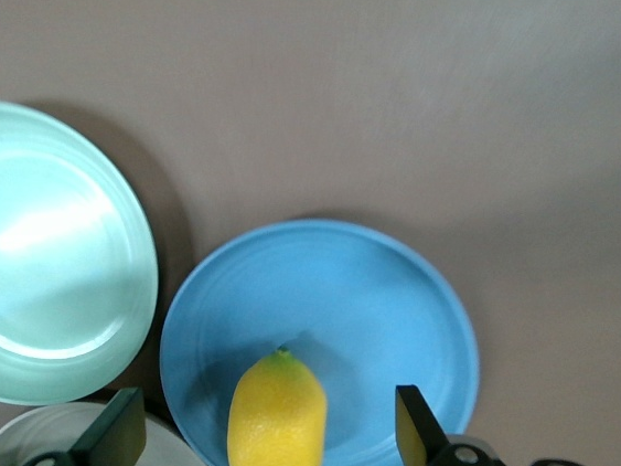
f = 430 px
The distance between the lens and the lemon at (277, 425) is 0.219 m.
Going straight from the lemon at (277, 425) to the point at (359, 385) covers 0.071 m.
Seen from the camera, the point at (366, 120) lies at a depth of 0.248 m.
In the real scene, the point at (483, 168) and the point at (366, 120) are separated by 0.073 m, point to point.
